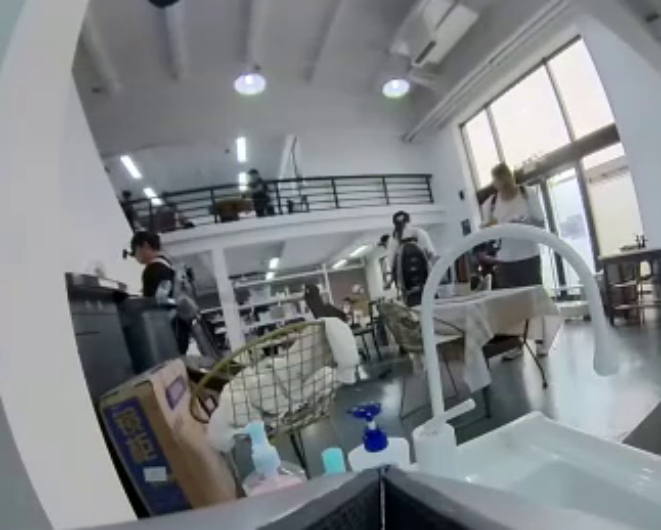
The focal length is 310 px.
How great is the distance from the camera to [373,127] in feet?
20.47

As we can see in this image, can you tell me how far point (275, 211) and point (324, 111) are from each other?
7.190 ft

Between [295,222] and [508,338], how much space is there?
4751 millimetres

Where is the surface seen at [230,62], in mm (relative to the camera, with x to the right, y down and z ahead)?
(-1927, -3762, 5392)

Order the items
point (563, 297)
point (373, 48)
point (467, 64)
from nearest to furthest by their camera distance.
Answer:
point (563, 297)
point (467, 64)
point (373, 48)

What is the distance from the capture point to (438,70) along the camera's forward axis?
17.897 feet

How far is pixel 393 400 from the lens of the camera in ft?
6.68

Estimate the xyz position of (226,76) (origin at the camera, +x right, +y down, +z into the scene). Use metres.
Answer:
(-1.986, -3.490, 5.443)

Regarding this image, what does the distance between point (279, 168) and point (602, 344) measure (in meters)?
6.34

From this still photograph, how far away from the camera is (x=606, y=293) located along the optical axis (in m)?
2.55

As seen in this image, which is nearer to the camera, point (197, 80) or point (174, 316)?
point (174, 316)

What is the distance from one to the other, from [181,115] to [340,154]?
3062 millimetres

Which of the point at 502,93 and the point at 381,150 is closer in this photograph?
the point at 502,93

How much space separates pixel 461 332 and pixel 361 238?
203.33 inches

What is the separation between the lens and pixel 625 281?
2445 mm

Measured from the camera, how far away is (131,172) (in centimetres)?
540.6

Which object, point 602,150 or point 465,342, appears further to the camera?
point 602,150

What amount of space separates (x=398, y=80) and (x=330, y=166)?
2.05 m

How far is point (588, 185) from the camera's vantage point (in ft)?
12.35

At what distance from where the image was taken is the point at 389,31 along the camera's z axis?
4.96m

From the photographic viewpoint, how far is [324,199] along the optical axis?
6.11 metres

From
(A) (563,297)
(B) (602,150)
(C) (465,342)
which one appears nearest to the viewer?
(C) (465,342)

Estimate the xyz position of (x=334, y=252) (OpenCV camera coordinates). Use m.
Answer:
(0.081, -0.265, 6.647)
